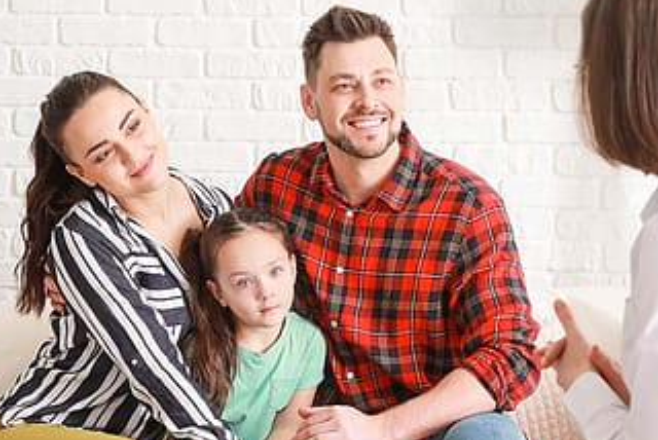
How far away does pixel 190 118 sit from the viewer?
4.15m

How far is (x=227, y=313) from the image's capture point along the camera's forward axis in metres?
2.86

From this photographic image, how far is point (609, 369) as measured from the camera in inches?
76.0

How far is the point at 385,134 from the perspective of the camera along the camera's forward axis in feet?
9.12

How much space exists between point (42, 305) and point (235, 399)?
0.47 meters

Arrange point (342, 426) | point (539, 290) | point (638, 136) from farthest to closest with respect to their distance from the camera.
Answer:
1. point (539, 290)
2. point (342, 426)
3. point (638, 136)

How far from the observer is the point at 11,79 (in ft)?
13.9

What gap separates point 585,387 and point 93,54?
259 cm

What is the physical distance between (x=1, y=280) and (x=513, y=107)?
1496 millimetres

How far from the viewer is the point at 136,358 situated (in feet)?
8.89

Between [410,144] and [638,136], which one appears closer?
[638,136]

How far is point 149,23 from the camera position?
4.15m

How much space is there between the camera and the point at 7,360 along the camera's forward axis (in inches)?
131

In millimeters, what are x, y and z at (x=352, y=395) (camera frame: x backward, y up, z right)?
(-2843, -328, 44)

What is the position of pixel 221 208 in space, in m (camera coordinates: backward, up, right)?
(-3.05, 0.02, -0.22)

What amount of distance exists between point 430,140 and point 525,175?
0.88 feet

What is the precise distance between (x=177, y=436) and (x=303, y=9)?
5.52ft

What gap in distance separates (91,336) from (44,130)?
1.31ft

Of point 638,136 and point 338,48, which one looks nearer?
point 638,136

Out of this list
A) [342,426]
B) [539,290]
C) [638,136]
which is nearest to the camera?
[638,136]

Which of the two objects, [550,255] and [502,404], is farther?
[550,255]

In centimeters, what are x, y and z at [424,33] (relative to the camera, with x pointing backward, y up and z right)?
(-402, 50, 25)

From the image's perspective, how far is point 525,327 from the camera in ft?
9.04
